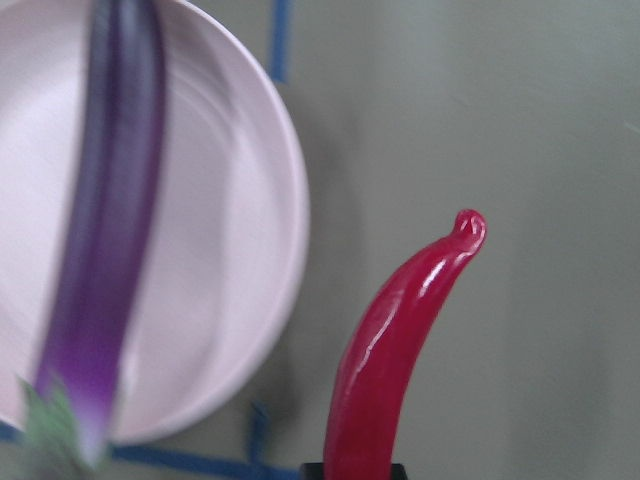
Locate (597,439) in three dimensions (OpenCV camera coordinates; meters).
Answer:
(0.138, 0.098, 0.230)

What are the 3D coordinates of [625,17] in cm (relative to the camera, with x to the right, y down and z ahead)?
(16.3, -12.0, 24.6)

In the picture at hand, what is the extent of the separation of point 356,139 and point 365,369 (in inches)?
5.66

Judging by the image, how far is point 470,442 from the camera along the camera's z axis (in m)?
0.236

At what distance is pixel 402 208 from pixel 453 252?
94 mm

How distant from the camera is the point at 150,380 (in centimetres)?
25.0

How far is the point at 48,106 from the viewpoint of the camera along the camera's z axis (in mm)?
263

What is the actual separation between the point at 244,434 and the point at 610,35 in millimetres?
288

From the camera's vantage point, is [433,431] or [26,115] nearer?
[433,431]

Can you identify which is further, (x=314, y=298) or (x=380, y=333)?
(x=314, y=298)

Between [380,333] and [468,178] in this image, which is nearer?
[380,333]

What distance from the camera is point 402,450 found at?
0.239 meters

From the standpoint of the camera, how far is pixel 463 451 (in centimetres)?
23.6

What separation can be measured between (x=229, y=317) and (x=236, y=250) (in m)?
0.036

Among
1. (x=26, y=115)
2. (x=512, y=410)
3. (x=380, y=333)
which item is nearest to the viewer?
(x=380, y=333)

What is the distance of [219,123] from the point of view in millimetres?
255

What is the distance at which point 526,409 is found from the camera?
9.23 inches

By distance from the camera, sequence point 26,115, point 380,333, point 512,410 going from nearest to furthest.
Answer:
point 380,333 < point 512,410 < point 26,115

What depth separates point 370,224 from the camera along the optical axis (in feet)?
0.808

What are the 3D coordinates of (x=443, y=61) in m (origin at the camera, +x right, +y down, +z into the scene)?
(0.066, -0.097, 0.250)

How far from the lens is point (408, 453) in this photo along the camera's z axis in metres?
0.239

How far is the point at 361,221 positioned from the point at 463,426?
117 millimetres

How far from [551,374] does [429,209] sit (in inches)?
4.07
